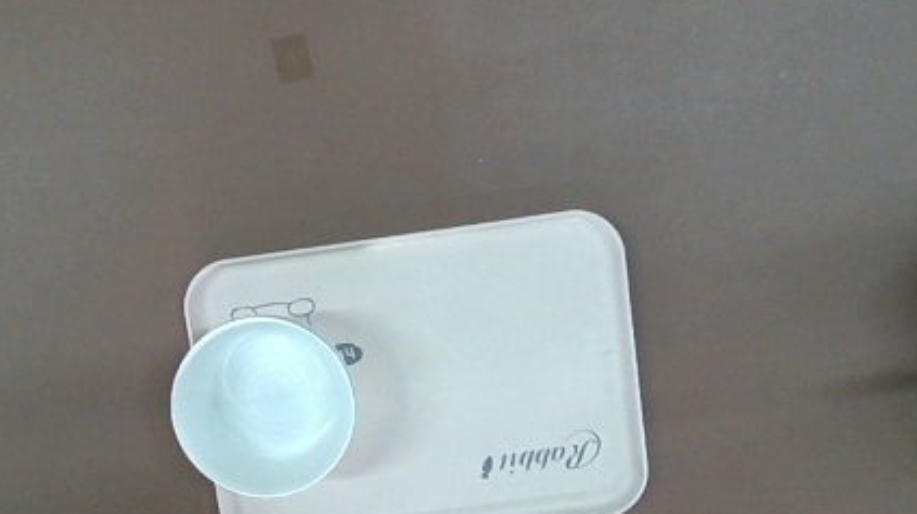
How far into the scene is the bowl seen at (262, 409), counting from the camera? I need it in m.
About 0.582 metres.
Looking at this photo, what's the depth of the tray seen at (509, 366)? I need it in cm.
About 58.8 centimetres.
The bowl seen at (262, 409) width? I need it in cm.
About 11.9 centimetres.
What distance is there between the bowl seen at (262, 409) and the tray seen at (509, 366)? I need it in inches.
About 6.9 inches.
